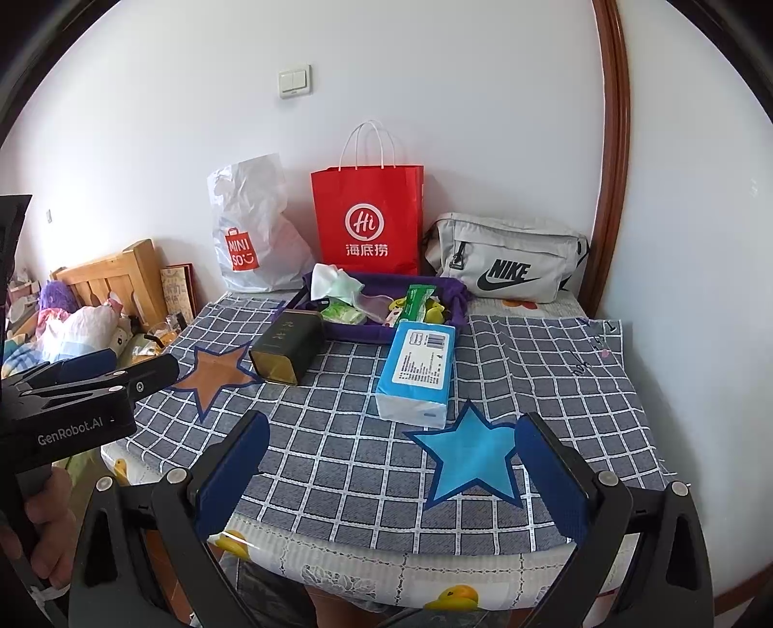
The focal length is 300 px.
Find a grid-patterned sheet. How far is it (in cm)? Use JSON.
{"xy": [342, 476], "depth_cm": 31.8}
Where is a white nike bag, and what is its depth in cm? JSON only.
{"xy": [519, 258], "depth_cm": 58.8}
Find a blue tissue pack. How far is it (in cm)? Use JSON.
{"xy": [411, 391], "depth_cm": 35.5}
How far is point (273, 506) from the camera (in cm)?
27.5
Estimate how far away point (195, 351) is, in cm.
49.4
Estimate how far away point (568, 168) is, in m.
0.577
